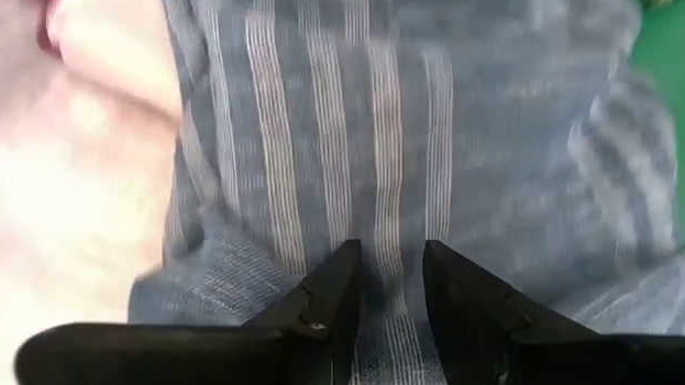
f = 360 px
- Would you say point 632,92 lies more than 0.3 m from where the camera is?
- no
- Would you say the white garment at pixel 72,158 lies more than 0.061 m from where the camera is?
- yes
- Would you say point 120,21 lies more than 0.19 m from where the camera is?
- no
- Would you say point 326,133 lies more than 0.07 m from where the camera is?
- yes
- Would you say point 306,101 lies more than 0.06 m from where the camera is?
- yes
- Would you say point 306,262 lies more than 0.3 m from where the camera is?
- no
